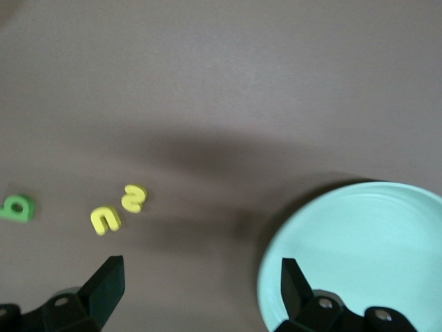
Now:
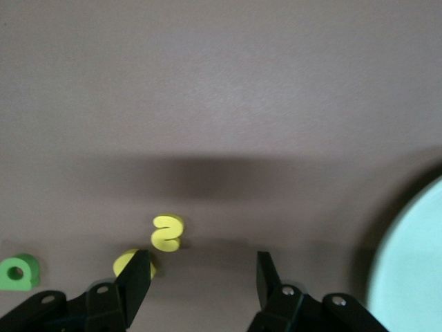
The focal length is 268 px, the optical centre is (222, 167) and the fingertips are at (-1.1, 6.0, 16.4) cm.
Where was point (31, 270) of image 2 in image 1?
[29, 207]
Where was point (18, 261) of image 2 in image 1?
[19, 198]
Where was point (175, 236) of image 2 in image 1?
[139, 202]
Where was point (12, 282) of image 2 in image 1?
[13, 214]
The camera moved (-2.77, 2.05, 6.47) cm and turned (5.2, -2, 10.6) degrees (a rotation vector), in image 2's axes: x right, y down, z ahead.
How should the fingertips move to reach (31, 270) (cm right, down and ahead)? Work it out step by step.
Same point in image 1: (29, 207)
Lens distortion: small
With the camera's turn undone = (29, 207) rotated by (-5.2, 2, -10.6) degrees = (51, 265)
Disparity in x = 51 − 31 = 20 px
Pixels from centre = 51 − 222 = -171 px
Depth = (focal length × move right − pixels from centre × move ahead) / disparity = (268 × (-2.77) − (-171) × 6.47) / 20 = (-742.36 − (-1106.37)) / 20 = 364.01 / 20 = 18.2 cm
Right of the camera ≈ -13.2 cm
Down from the camera ≈ 7.1 cm
Offset = (right, down, depth) − fingertips = (-13.2, 7.1, 18.2) − (-1.1, 6.0, 16.4) = (-12.1, 1.1, 1.8) cm
Between the fingers? no
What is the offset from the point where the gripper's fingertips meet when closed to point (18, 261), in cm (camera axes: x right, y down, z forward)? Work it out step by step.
Same point in image 1: (19, 198)
Lens distortion: small
With the camera's turn undone = (19, 198) rotated by (-5.2, 2, -10.6) degrees = (41, 258)
Disparity in x = 41 − 18 = 23 px
Pixels from centre = 41 − 222 = -181 px
Depth = (focal length × move right − pixels from centre × move ahead) / disparity = (268 × (-2.77) − (-181) × 6.47) / 23 = (-742.36 − (-1171.07)) / 23 = 428.71 / 23 = 18.6 cm
Right of the camera ≈ -14.4 cm
Down from the camera ≈ 6.6 cm
Offset = (right, down, depth) − fingertips = (-14.4, 6.6, 18.6) − (-1.1, 6.0, 16.4) = (-13.3, 0.6, 2.2) cm
Between the fingers? no
